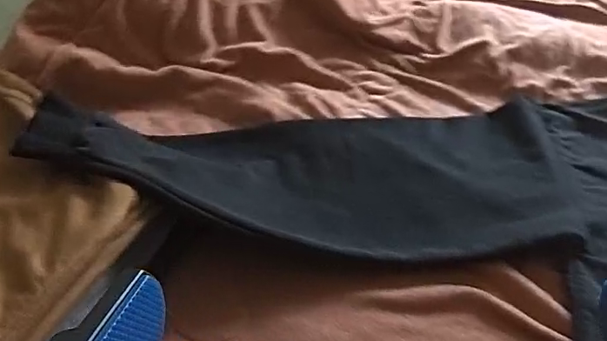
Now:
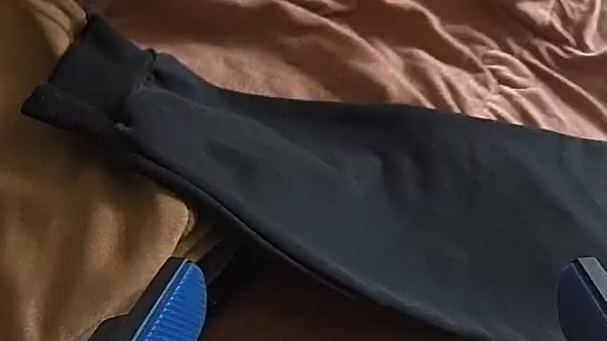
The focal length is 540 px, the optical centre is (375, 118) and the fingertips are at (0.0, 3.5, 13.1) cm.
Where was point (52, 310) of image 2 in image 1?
[51, 256]
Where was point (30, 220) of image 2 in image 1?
[27, 217]
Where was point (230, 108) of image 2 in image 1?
[156, 143]
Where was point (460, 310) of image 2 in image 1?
[349, 245]
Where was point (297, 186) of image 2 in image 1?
[210, 180]
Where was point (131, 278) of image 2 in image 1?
[98, 228]
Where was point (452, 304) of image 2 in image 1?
[342, 242]
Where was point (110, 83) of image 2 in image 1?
[68, 127]
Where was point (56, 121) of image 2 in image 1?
[35, 154]
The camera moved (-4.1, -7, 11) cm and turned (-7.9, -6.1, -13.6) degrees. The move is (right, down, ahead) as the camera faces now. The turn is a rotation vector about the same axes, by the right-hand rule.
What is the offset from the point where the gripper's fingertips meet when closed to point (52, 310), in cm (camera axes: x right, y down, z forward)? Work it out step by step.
Same point in image 1: (51, 256)
Lens distortion: too large to triangulate
Depth ≈ 16.1 cm
Right of the camera ≈ -11.7 cm
Down from the camera ≈ 6.9 cm
Offset = (right, down, depth) - fingertips = (-11.7, 6.9, 16.1) - (0.0, 3.5, 13.1) = (-11.7, 3.4, 3.0) cm
Between the fingers? no
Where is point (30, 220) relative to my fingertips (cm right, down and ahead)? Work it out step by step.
Same point in image 1: (27, 217)
Lens distortion: too large to triangulate
Depth ≈ 19.0 cm
Right of the camera ≈ -14.5 cm
Down from the camera ≈ 4.3 cm
Offset = (right, down, depth) - fingertips = (-14.5, 4.3, 19.0) - (0.0, 3.5, 13.1) = (-14.5, 0.8, 5.9) cm
Between the fingers? no
